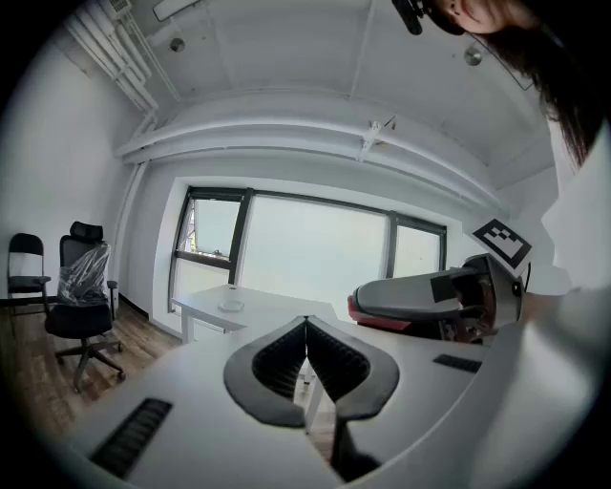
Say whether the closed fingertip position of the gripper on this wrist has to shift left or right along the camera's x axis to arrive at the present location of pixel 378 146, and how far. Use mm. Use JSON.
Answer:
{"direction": "right", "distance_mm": 598}

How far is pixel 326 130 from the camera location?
0.962m

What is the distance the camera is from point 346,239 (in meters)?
1.574

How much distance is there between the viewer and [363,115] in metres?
0.794

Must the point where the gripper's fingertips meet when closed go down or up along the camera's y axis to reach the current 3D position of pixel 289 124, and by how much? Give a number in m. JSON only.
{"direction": "up", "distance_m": 0.931}

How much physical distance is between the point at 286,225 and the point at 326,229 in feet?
1.466

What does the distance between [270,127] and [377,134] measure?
0.830 metres

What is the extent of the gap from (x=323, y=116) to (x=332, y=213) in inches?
38.61

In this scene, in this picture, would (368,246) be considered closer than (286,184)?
No

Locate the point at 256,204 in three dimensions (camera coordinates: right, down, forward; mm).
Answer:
(-584, -460, 1604)

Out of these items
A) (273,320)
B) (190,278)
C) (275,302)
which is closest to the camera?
(273,320)

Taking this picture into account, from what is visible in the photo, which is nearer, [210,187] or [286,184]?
[286,184]

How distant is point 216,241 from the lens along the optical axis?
172.0 cm

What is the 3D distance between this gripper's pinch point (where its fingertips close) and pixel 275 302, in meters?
0.929

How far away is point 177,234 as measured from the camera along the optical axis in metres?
1.471

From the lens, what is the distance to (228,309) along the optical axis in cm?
65.5

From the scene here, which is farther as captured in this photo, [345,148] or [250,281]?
[250,281]

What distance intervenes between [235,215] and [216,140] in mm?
880

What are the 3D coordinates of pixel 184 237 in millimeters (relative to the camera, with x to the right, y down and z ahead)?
(-1626, -91, 1595)

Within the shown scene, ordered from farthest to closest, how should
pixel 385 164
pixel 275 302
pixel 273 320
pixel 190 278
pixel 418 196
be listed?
pixel 190 278
pixel 418 196
pixel 385 164
pixel 275 302
pixel 273 320

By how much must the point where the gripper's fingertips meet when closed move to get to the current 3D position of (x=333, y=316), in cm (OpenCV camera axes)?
(16.1, 39.4, 71.5)

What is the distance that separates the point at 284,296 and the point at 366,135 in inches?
54.72

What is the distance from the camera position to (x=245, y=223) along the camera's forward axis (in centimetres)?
151.6

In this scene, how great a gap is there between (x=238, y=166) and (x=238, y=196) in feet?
1.204

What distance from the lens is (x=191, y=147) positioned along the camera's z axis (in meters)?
1.043

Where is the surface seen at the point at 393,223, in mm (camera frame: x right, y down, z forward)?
(1022, -236, 1526)

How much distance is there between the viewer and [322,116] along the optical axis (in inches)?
32.20
